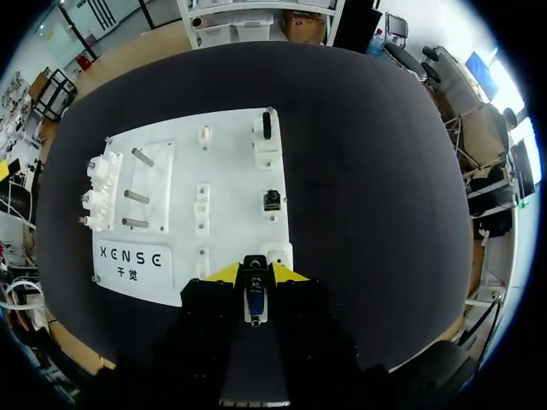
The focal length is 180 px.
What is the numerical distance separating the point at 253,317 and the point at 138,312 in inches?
7.94

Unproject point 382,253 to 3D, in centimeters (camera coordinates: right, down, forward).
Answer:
(15.7, 7.1, 19.5)

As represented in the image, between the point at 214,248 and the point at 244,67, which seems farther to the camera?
the point at 244,67

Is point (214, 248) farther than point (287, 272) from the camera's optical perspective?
Yes

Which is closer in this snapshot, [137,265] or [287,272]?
[287,272]

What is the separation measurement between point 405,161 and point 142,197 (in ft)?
1.250

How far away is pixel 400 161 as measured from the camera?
8.78 inches

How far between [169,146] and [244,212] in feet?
0.438

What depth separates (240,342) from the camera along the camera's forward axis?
171mm

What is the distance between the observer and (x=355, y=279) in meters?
0.188

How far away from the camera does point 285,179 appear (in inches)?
8.41

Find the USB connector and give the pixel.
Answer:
(255, 304)

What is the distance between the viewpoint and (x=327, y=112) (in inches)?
9.32

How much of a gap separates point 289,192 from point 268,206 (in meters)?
0.042

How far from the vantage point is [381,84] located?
10.25 inches

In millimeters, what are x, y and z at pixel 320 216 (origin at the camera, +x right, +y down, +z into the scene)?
(67, 20, 205)

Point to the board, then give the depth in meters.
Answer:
(232, 170), 0.207 meters

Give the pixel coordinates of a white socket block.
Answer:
[280, 254]

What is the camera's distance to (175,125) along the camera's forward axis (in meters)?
0.222

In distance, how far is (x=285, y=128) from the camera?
0.750ft
